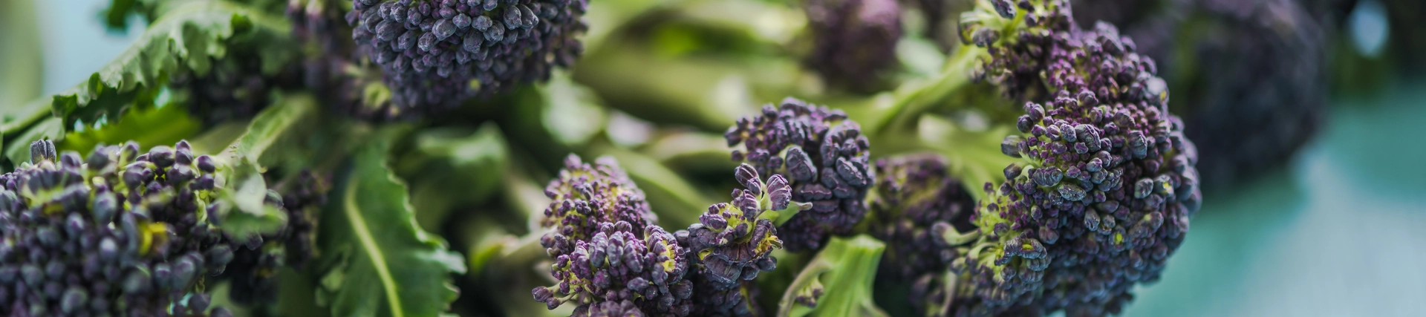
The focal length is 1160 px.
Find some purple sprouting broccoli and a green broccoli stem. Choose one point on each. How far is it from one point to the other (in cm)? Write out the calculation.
Purple sprouting broccoli: at (809, 166), depth ≈ 21.5 cm
Green broccoli stem: at (925, 93), depth ≈ 25.1 cm
Difference in the image plane ≈ 3.2 cm
Depth difference = 25.1 − 21.5 = 3.6 cm
Total distance = √(difference in the image plane² + depth difference²) = √(3.2² + 3.6²) = 4.8 cm
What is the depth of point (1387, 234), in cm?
34.0
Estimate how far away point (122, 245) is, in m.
0.178
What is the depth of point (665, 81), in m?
0.315
